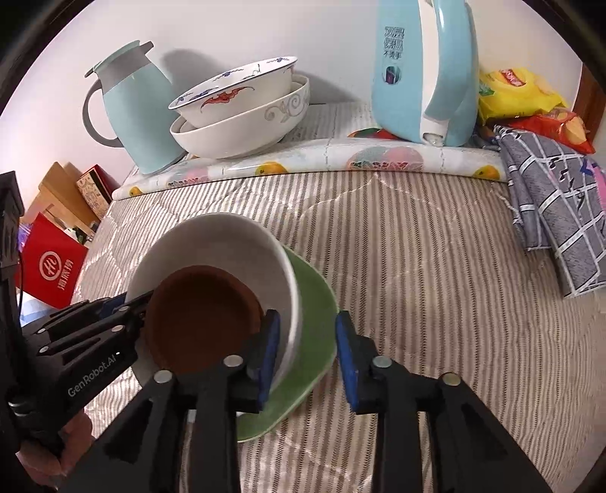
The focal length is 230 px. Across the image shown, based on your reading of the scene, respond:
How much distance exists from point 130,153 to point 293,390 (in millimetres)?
432

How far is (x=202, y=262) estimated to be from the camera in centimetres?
15.3

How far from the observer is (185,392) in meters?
0.06

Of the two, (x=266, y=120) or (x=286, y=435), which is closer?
(x=286, y=435)

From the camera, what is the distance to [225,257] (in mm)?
151

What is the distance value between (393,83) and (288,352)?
0.27 m

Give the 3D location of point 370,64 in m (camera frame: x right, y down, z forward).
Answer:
(0.100, -0.308, 0.266)

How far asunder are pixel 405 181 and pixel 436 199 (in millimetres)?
38

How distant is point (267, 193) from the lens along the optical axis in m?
0.25

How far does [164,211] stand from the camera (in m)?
0.27

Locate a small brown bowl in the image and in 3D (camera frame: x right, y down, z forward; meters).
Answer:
(201,319), at (-0.062, 0.035, 0.123)

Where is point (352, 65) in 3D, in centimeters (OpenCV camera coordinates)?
(7.0, -30.8, 27.3)

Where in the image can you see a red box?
(49, 269)

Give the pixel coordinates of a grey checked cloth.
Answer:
(549, 205)

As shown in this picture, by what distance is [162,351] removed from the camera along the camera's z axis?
4.30 inches

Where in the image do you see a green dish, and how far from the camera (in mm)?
(314, 303), 136 mm

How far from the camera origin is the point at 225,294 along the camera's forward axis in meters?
0.13

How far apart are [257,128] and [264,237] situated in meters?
0.16

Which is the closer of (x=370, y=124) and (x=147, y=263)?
(x=147, y=263)

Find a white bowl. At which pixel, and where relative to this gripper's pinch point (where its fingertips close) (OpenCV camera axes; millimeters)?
(212, 239), offset (-64, -49, 16)

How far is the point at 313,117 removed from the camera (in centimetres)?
31.0

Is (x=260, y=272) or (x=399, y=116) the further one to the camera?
(x=399, y=116)
